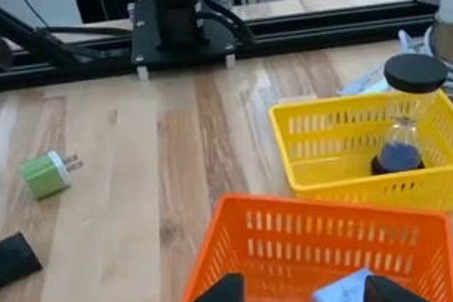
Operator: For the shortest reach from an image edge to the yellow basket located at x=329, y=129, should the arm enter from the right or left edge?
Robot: right
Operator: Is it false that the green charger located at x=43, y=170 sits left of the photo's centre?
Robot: no
